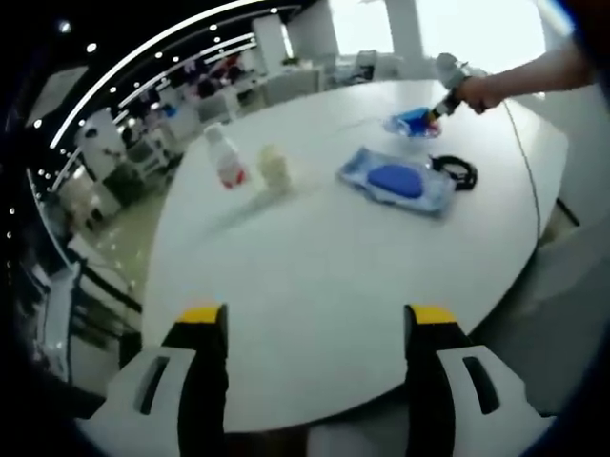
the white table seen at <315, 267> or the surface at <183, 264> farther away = the surface at <183, 264>
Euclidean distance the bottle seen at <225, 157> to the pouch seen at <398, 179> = 11.8 inches
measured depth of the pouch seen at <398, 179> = 13.2 inches
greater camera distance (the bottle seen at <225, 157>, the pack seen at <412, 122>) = the pack
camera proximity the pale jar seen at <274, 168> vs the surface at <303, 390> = the surface at <303, 390>
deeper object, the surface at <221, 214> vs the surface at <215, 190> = the surface at <215, 190>
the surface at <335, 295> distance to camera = 9.4 inches
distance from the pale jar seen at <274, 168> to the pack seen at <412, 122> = 13.3 inches
